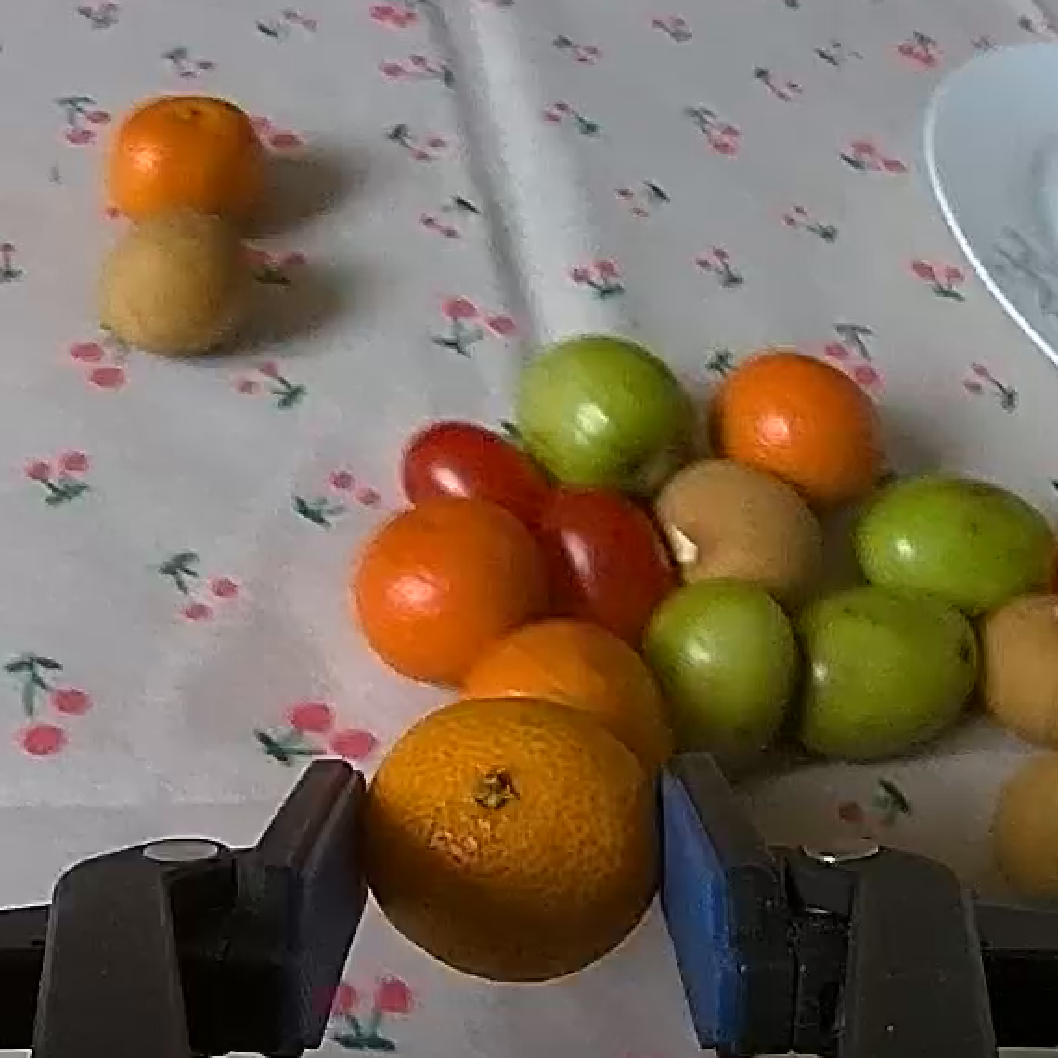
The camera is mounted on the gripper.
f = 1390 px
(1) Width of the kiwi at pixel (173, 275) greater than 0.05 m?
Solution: Nope
